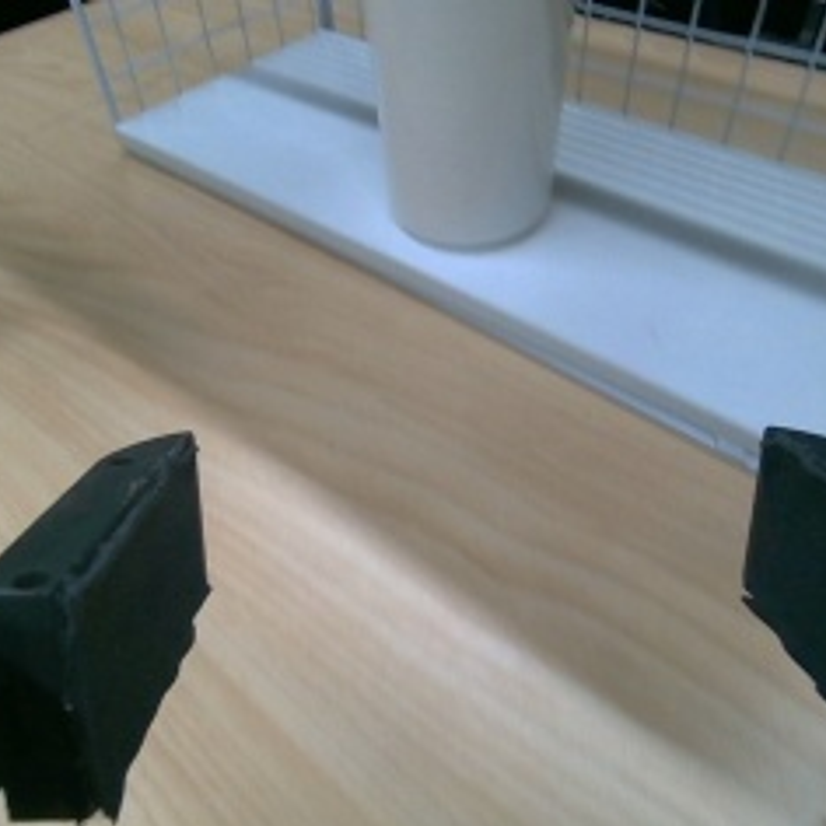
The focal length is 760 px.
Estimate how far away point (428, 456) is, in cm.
24.8
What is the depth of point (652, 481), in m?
0.237
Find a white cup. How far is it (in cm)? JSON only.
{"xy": [467, 54], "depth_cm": 23.7}
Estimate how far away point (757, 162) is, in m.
0.329
